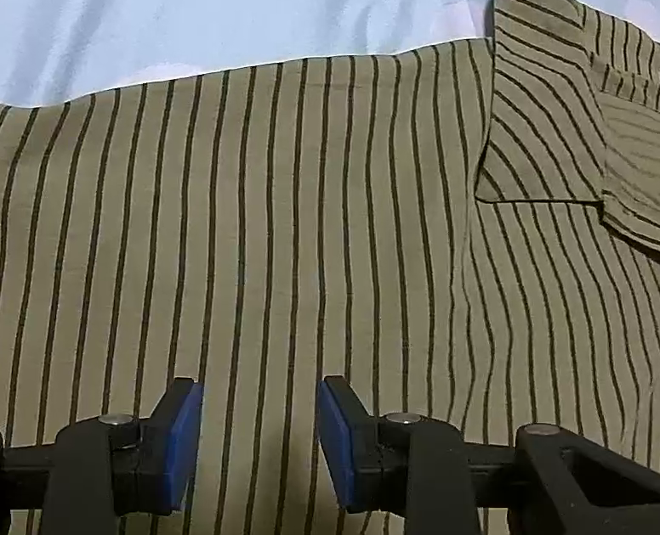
**What's the range from the camera to the point at [166, 200]?**
~23.5 cm

**What's the range from the camera to the point at [36, 205]?**
~21.5 cm

**What's the range from the camera to the point at [325, 318]?**
~24.4 cm

**What's the range from the camera to the point at [168, 352]?**
~22.0 cm

**What's the range from the camera to the point at [298, 169]?**
~25.7 cm

**What's the range from the camera to the point at [622, 18]?**
~37.7 cm

**Estimate how far from the lens the point at [490, 10] is.**
~33.3 cm

**If you stretched a string from the point at [622, 18] straight to the point at [168, 352], how long would it be?**
~36.2 cm

